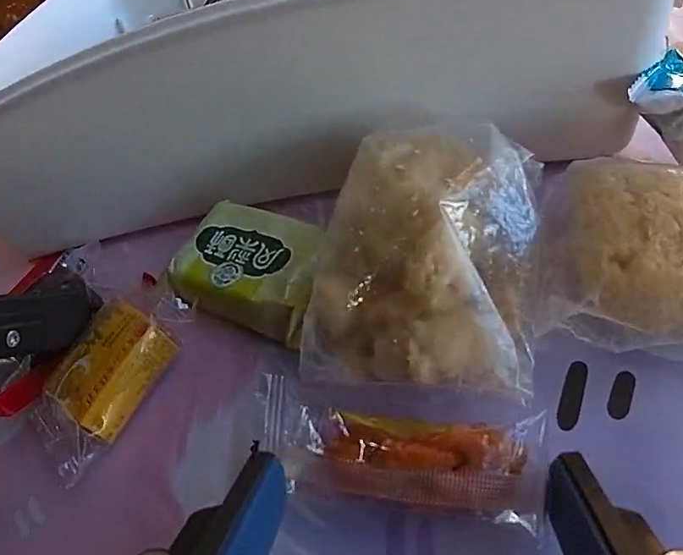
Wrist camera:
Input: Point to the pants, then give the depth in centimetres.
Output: I don't see the pants anywhere in the frame.
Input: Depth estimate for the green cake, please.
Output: Estimated at 16.4 cm.
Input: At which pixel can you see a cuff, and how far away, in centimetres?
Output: The camera can't see the cuff from here.
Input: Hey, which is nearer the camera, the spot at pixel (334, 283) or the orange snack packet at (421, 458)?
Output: Looks like the orange snack packet at (421, 458).
